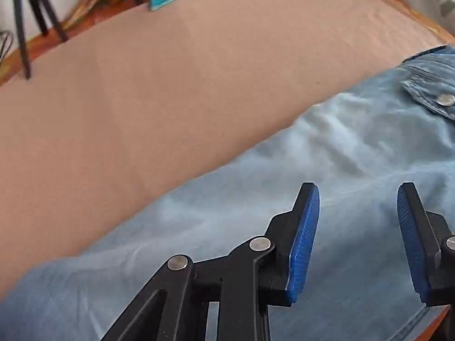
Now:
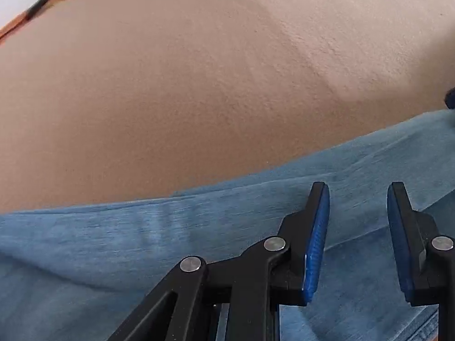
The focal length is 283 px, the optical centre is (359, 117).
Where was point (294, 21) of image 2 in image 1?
[143, 142]
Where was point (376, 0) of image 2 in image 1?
[237, 82]
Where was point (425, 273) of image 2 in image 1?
on the gripper
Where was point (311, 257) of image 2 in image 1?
on the gripper
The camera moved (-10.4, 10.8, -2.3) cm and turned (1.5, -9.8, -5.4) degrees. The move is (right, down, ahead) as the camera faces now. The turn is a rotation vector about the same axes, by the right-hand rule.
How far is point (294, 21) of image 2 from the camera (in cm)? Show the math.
Match in image 1: (143, 142)
Lens distortion: too large to triangulate
Depth by eye ≈ 26.6 cm
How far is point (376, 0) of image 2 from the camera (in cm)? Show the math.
Match in image 1: (237, 82)
Lens distortion: too large to triangulate
Depth by eye ≈ 34.2 cm
